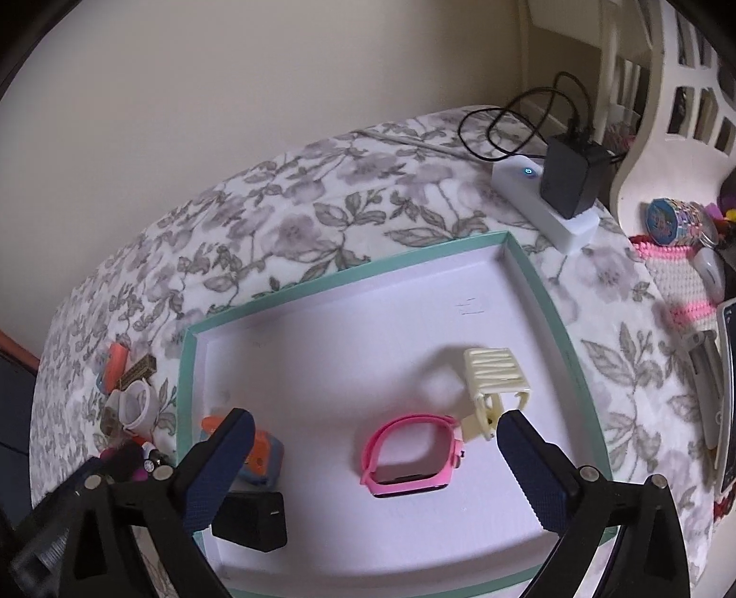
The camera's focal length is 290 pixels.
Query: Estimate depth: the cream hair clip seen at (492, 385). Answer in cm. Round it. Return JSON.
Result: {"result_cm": 13}
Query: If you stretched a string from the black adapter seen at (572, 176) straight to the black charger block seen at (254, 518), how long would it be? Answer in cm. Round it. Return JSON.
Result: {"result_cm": 32}
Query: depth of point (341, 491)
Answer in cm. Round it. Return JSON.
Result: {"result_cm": 16}
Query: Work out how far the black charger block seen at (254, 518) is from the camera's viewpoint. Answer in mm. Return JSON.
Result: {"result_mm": 134}
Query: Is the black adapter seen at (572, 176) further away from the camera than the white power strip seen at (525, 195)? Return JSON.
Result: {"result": false}
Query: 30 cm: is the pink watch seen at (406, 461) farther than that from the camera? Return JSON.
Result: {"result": false}
